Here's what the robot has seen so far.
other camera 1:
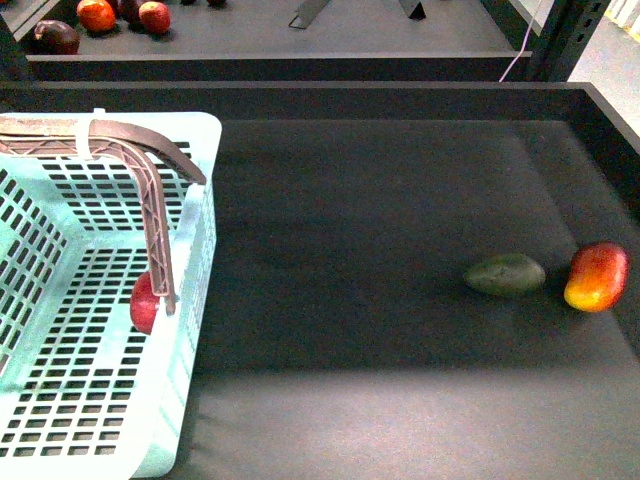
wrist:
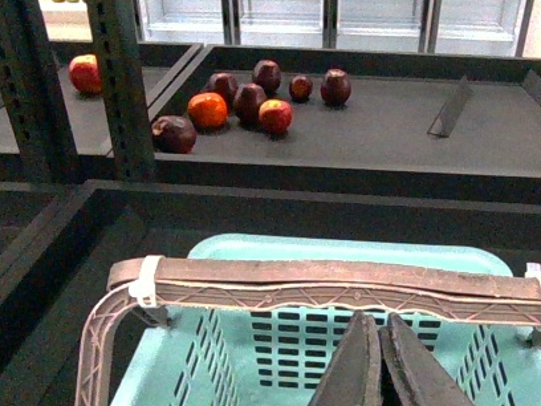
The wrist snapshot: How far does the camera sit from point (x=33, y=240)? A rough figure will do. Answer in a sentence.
The depth at point (x=33, y=240) is 74 cm.
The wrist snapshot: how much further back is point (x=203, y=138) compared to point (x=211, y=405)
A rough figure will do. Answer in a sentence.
The additional distance from the camera to point (x=203, y=138), beyond point (x=211, y=405), is 74 cm.
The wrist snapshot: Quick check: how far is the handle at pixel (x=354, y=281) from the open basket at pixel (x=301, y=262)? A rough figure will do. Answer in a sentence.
Going straight from the handle at pixel (x=354, y=281) to the open basket at pixel (x=301, y=262) covers 3 cm.
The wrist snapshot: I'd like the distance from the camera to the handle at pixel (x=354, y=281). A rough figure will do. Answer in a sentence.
The handle at pixel (x=354, y=281) lies at roughly 27 cm from the camera.
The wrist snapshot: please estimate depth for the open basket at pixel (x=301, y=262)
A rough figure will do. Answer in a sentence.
As far as I can tell, the open basket at pixel (x=301, y=262) is 28 cm from the camera.
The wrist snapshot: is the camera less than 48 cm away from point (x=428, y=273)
Yes.
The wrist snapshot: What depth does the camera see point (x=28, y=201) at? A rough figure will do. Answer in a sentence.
From the lens, point (x=28, y=201) is about 89 cm away.
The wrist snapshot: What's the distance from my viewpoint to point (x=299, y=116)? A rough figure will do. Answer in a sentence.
The distance from the camera to point (x=299, y=116) comes out to 133 cm.
